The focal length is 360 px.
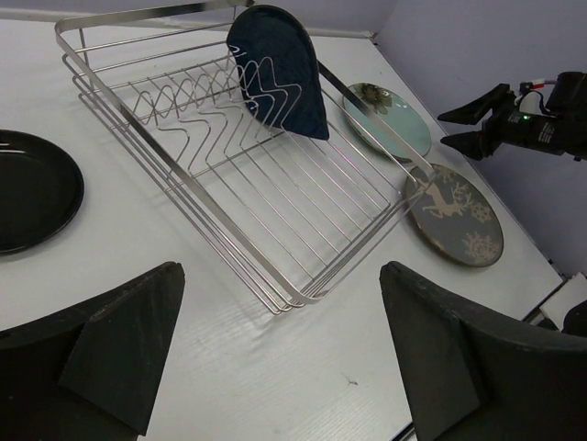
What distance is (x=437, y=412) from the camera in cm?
9.2

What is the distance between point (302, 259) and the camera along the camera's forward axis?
18.66 inches

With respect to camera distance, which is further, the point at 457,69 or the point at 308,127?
the point at 457,69

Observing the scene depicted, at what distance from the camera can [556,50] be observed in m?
0.664

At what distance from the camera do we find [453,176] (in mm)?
699

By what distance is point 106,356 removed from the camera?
0.298 feet

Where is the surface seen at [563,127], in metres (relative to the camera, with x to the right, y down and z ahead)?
(0.401, -0.147, 0.532)

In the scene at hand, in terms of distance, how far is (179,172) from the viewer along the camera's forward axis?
14.08 inches

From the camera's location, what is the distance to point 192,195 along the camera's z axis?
1.506ft

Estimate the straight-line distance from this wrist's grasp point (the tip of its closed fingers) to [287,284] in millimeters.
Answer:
193

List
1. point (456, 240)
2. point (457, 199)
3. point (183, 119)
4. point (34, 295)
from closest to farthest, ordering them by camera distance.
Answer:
point (34, 295) < point (183, 119) < point (456, 240) < point (457, 199)

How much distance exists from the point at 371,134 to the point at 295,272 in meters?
0.347

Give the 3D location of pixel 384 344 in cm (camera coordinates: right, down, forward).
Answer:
(11.4, 15.2, 46.1)

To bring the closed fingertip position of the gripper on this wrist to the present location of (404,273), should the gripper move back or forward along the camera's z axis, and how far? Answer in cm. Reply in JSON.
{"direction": "back", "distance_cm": 2.6}

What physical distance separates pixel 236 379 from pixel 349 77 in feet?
2.117

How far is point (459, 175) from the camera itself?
0.699 meters

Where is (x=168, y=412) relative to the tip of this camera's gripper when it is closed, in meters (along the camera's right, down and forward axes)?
(-0.113, 0.157, 0.181)

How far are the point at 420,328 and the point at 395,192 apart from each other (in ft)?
1.780

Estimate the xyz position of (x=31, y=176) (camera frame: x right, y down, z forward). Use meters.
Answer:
(-0.286, -0.053, 0.383)

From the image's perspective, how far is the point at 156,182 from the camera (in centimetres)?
44.4

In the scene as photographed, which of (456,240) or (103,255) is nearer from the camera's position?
(103,255)

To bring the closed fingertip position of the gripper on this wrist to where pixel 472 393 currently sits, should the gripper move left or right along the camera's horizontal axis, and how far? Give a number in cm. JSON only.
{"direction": "right", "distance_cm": 4.2}

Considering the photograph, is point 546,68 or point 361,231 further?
point 546,68

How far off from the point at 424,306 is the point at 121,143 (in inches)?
17.85

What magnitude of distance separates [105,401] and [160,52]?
60.0cm

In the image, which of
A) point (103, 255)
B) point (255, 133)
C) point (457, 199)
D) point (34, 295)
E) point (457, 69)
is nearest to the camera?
point (34, 295)

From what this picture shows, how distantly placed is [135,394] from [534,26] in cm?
88.0
